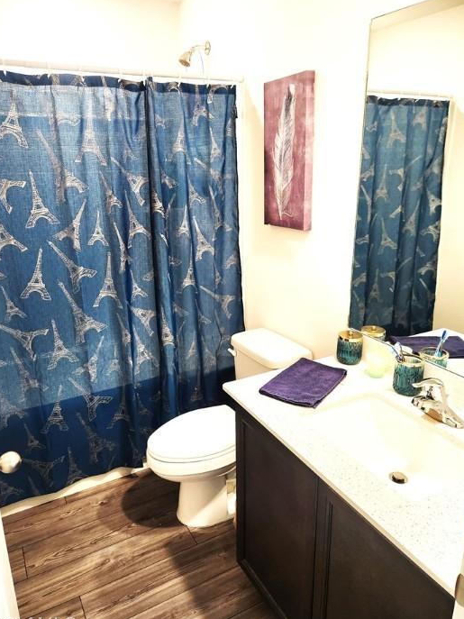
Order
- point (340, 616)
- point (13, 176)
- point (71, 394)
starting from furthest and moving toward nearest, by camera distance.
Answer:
point (71, 394) > point (13, 176) > point (340, 616)

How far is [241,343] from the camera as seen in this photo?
89.9 inches

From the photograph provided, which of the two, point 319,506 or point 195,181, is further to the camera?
point 195,181

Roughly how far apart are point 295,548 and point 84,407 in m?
1.30

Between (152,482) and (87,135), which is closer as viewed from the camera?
(87,135)

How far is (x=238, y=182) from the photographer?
8.00ft

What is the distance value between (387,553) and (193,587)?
1.11 m

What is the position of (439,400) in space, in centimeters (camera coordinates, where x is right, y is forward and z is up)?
(66, 148, -29)

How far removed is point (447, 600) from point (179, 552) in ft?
4.57

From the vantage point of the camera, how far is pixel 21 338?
209 centimetres

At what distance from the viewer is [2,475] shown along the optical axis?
87.8 inches

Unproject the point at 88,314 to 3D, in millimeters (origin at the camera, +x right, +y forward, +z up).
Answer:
(-688, 2195, -21)

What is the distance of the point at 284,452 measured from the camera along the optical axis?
1.44 meters

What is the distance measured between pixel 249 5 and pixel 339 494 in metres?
2.10

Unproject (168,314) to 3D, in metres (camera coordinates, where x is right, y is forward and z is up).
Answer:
(-0.32, 2.34, -0.02)

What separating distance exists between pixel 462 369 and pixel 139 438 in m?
1.66

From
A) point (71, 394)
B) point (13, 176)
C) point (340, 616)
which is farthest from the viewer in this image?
point (71, 394)

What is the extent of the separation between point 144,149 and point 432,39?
4.10 feet

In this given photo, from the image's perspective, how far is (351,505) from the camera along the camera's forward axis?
3.82 feet

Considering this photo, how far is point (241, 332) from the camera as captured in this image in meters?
2.44

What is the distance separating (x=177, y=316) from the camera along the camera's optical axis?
2.42 m

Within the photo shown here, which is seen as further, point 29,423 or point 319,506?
point 29,423

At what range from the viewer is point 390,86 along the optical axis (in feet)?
5.15
